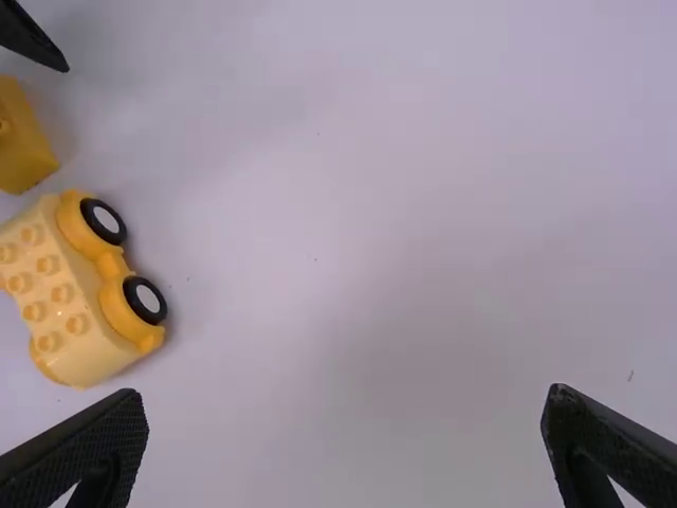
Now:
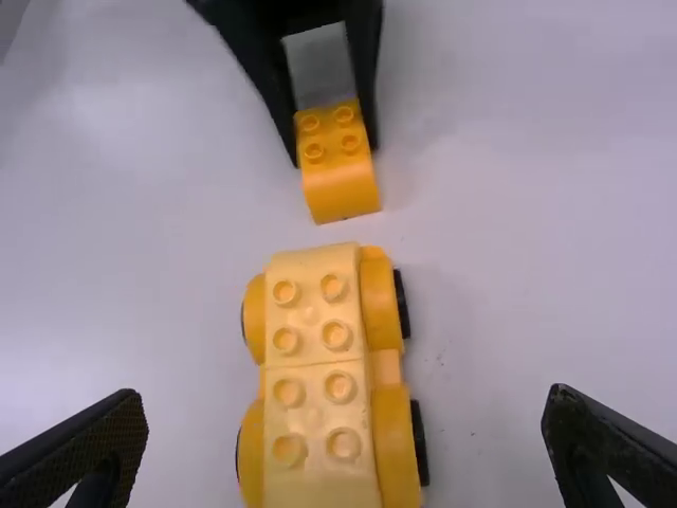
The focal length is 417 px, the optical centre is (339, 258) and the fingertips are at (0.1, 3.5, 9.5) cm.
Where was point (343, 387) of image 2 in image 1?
[63, 292]
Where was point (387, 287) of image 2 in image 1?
[77, 220]
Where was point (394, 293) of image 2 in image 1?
[84, 222]
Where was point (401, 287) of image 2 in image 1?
[105, 208]
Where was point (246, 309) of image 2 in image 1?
out of view
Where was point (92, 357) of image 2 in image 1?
out of view
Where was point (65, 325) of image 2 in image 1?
out of view
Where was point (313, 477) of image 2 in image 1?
[68, 348]
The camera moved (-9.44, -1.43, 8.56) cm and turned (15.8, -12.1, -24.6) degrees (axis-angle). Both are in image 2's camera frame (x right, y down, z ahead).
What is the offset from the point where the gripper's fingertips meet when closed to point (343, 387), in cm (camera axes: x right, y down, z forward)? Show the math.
In image 1: (63, 292)
Lens distortion: small
With the camera's turn undone = (63, 292) rotated by (-15.8, 12.1, 24.6) degrees = (156, 306)
Parallax in x = 156 - 343 = -187 px
Pixels from centre = 156 - 339 = -183 px
Depth = (focal length * move right - pixels from centre * move ahead) / parallax = (417 * (-9.44) - (-183) * 8.56) / (-187) = (-3936.48 - (-1566.48)) / (-187) = -2370 / (-187) = 12.7 cm
Right of the camera = (x - centre x) * depth / focal length = (343 - 339) * 12.7 / 417 = 0.1 cm
Down from the camera = (y - centre y) * depth / focal length = (387 - 258) * 12.7 / 417 = 3.9 cm
From the fingertips = (right, down, depth) - fingertips = (0.1, 3.9, 12.7) - (0.1, 3.5, 9.5) = (0.0, 0.4, 3.2) cm
Is that point where the fingertips would close? no
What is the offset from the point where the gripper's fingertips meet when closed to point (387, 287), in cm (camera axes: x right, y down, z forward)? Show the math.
In image 1: (77, 220)
Lens distortion: small
With the camera's turn undone = (77, 220) rotated by (-15.8, 12.1, 24.6) degrees = (200, 254)
Parallax in x = 200 - 387 = -187 px
Pixels from centre = 200 - 339 = -139 px
Depth = (focal length * move right - pixels from centre * move ahead) / parallax = (417 * (-9.44) - (-139) * 8.56) / (-187) = (-3936.48 - (-1189.84)) / (-187) = -2746.64 / (-187) = 14.7 cm
Right of the camera = (x - centre x) * depth / focal length = (387 - 339) * 14.7 / 417 = 1.7 cm
Down from the camera = (y - centre y) * depth / focal length = (287 - 258) * 14.7 / 417 = 1.0 cm
From the fingertips = (right, down, depth) - fingertips = (1.7, 1.0, 14.7) - (0.1, 3.5, 9.5) = (1.6, -2.5, 5.2) cm
Is that point where the fingertips would close? no
